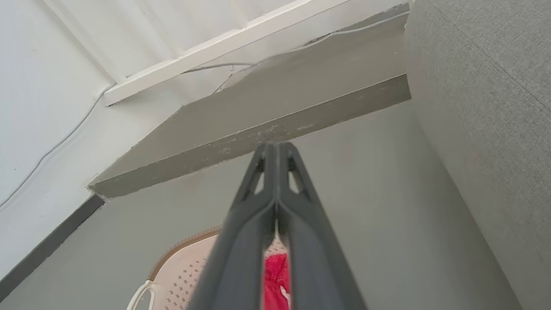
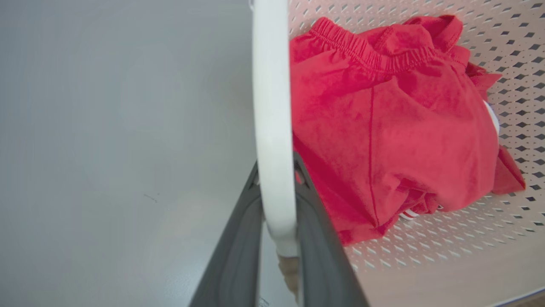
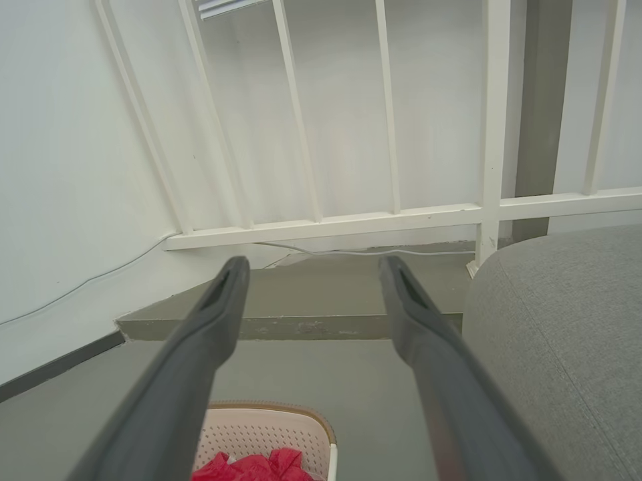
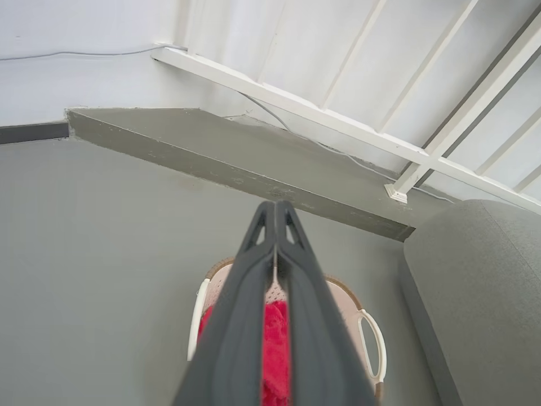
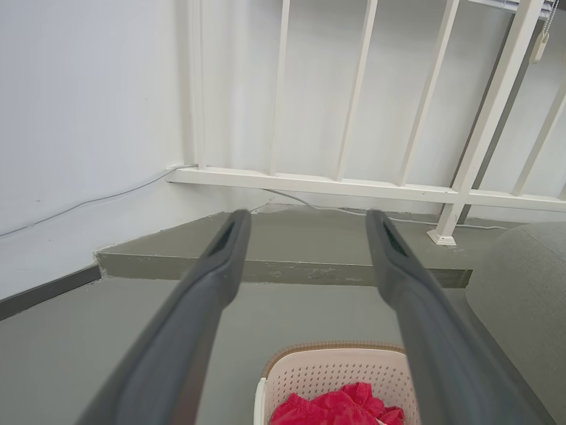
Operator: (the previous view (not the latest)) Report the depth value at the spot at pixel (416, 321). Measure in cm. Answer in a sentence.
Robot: The range from the camera to the spot at pixel (416, 321) is 61.8cm.
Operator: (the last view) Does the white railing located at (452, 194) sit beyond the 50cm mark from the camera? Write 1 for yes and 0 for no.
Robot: 1
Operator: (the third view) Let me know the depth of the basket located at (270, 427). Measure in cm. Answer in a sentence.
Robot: From where the picture was taken, the basket located at (270, 427) is about 50.6cm away.
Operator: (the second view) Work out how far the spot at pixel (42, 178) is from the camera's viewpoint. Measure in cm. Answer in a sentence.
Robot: The photo places the spot at pixel (42, 178) at a depth of 21.1cm.
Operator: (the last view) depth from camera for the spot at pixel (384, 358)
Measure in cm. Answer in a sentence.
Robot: By my estimate, the spot at pixel (384, 358) is 49.1cm from the camera.
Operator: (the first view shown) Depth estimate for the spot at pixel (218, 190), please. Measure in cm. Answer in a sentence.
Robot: The distance from the camera to the spot at pixel (218, 190) is 79.3cm.
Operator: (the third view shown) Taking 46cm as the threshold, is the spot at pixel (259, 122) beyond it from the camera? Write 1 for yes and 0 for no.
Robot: 1
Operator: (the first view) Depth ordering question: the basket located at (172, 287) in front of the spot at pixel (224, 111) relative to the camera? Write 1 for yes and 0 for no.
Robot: 1
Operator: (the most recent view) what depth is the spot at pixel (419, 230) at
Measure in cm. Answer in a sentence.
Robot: The camera is separated from the spot at pixel (419, 230) by 96.4cm.
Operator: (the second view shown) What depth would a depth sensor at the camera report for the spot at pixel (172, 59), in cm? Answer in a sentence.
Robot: Relative to the camera, the spot at pixel (172, 59) sits at a depth of 22.7cm.
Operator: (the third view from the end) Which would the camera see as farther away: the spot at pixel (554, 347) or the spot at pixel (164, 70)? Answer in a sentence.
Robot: Of the spot at pixel (554, 347) and the spot at pixel (164, 70), the one farther from the camera is the spot at pixel (164, 70).
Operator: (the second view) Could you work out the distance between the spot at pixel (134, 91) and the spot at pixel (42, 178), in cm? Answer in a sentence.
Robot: The Euclidean distance from the spot at pixel (134, 91) to the spot at pixel (42, 178) measures 13.7cm.
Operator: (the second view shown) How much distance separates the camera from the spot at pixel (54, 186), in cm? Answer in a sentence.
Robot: Measured from the camera, the spot at pixel (54, 186) is 21.3cm away.
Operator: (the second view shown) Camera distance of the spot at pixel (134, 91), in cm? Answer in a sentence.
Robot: Seen from the camera, the spot at pixel (134, 91) lies at a depth of 22.2cm.
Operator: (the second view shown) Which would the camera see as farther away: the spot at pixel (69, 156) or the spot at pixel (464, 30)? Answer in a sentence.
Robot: From the camera's viewpoint, the farther of the spot at pixel (69, 156) and the spot at pixel (464, 30) is the spot at pixel (69, 156).
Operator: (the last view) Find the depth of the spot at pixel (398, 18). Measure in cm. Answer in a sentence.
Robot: The spot at pixel (398, 18) has a depth from the camera of 81.1cm.
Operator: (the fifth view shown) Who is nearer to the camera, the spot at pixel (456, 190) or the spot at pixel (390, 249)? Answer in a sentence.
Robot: Of the spot at pixel (456, 190) and the spot at pixel (390, 249), the camera is closer to the spot at pixel (390, 249).
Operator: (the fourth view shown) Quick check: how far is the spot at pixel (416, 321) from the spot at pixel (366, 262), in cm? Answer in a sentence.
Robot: A straight line from the spot at pixel (416, 321) to the spot at pixel (366, 262) would be 19.2cm long.
